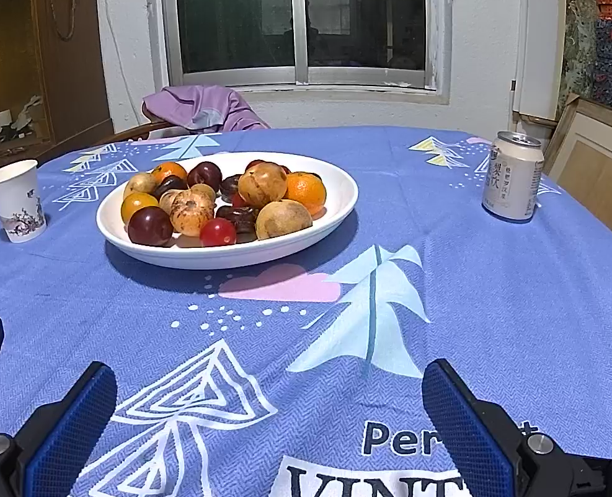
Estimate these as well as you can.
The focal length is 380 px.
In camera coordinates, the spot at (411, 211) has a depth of 40cm.
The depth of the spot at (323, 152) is 58cm.
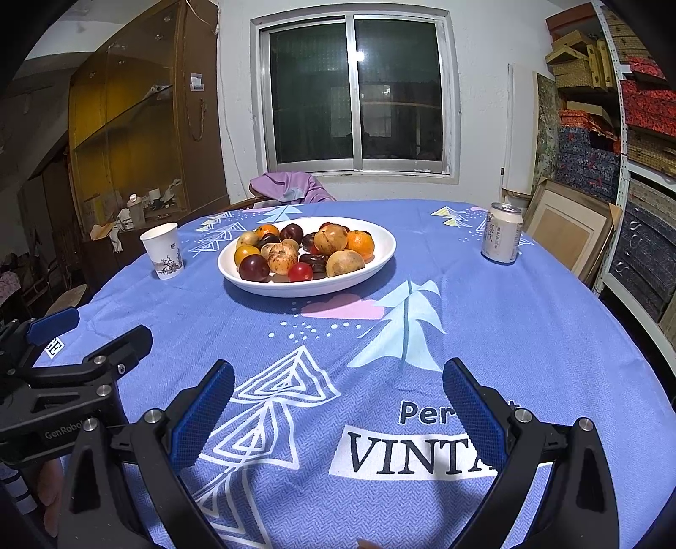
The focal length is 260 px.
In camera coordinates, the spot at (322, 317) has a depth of 28cm.
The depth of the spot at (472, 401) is 8cm.
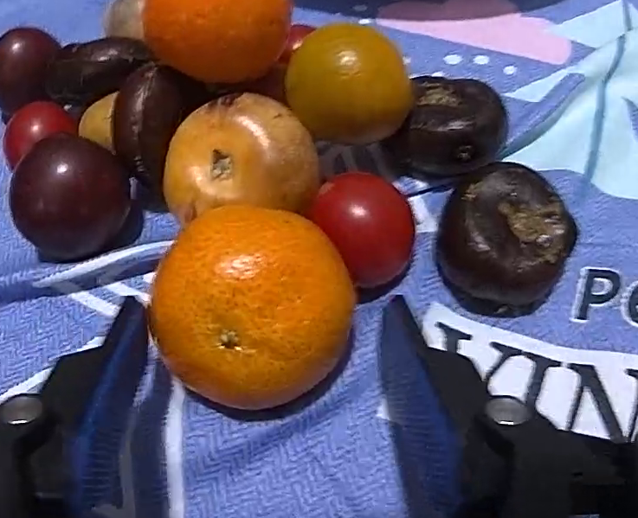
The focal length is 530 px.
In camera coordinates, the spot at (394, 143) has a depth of 17cm.
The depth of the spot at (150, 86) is 15cm.
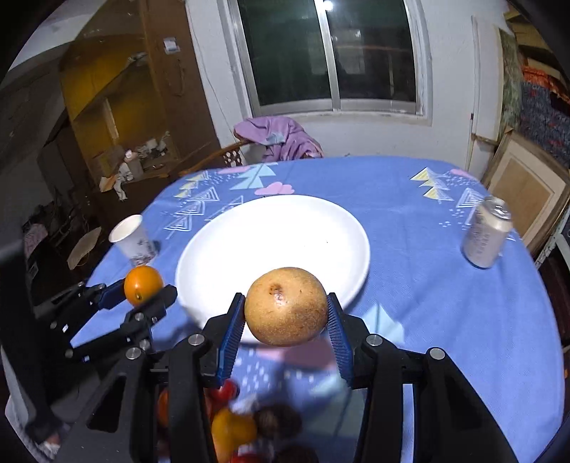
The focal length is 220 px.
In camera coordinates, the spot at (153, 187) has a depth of 103cm.
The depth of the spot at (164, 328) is 25cm.
